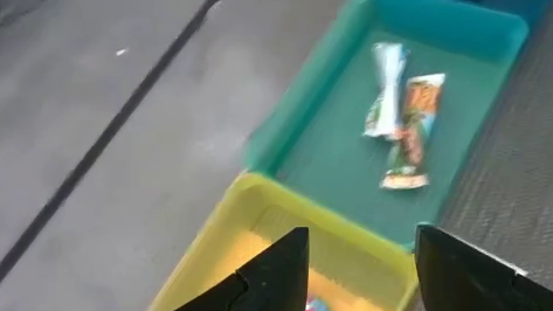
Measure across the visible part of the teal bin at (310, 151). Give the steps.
True size ≈ 19.3 cm
Opposite edges: (309, 56), (474, 138)
Apparent size = √((474 − 309)² + (138 − 56)²) = 184 px
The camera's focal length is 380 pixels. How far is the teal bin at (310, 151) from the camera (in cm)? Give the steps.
Distance from the camera = focal length × true size / apparent size = 380 × 19.3 / 184 = 39.9 cm
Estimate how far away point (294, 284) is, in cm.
6.9
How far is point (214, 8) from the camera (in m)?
1.792
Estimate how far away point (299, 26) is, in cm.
162.8
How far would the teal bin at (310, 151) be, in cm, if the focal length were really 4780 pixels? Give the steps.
Distance from the camera = focal length × true size / apparent size = 4780 × 19.3 / 184 = 501.4 cm
